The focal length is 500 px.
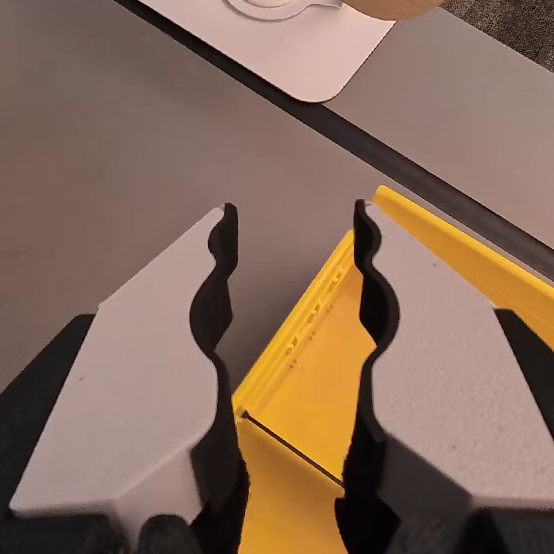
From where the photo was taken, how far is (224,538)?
31.1 cm

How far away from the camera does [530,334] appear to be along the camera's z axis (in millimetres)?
88

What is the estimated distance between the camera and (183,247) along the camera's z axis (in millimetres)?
116

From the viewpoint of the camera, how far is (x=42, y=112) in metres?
0.401

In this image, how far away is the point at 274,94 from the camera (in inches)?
16.33

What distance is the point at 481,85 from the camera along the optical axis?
1.388 feet

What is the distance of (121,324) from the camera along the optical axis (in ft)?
0.310

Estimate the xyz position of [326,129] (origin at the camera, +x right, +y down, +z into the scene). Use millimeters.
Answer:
(42, -124, 406)

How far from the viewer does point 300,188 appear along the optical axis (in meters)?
0.391

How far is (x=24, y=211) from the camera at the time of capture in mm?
378
